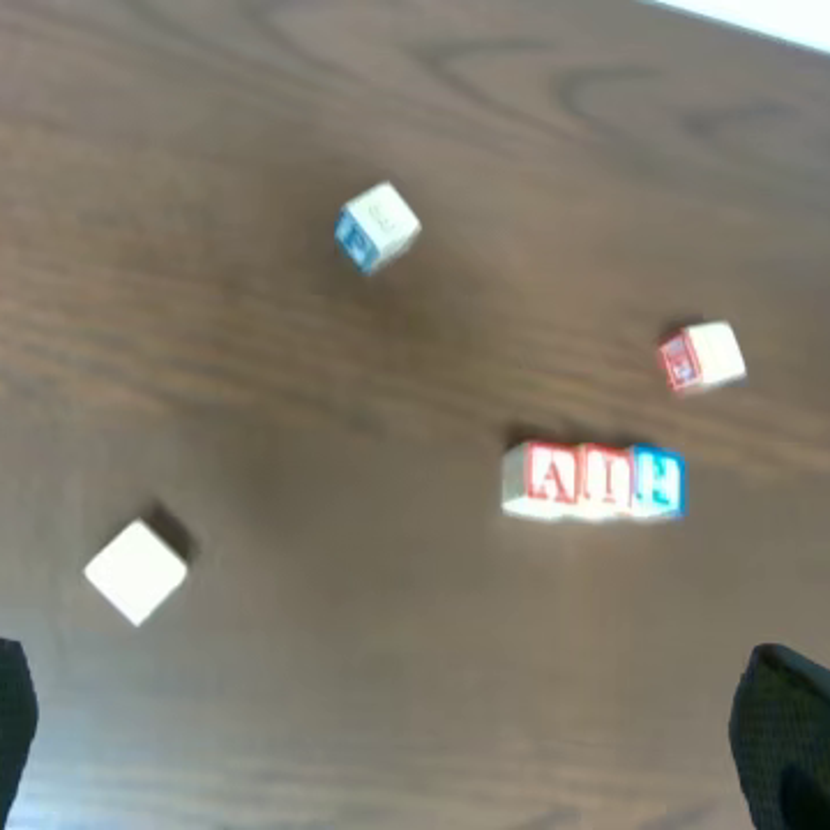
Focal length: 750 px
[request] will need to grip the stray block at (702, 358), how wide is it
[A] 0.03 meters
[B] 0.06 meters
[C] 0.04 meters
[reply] C
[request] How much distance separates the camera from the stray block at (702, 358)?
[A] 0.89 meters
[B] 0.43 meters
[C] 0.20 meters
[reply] B
